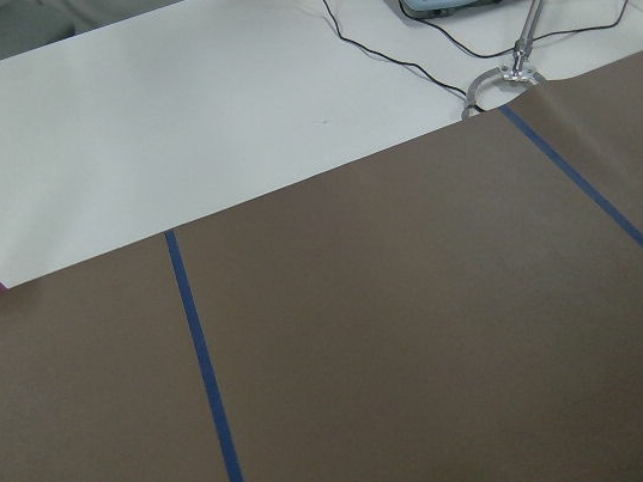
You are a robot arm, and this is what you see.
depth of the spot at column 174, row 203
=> 74.2 cm
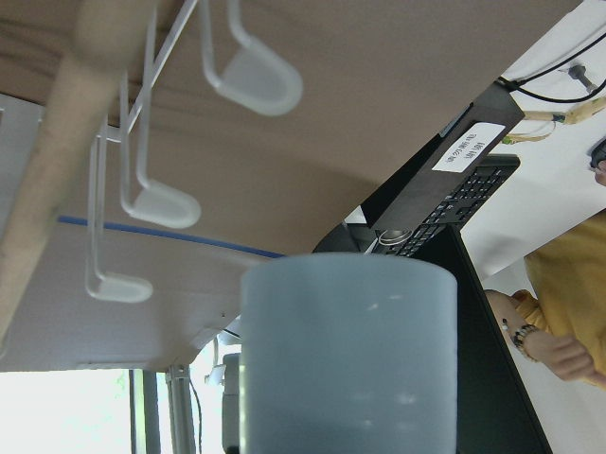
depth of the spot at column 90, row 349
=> 64.9 cm
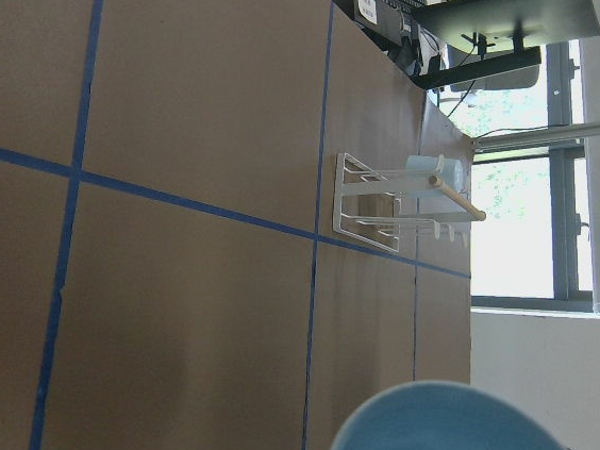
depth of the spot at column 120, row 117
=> 48.0 cm
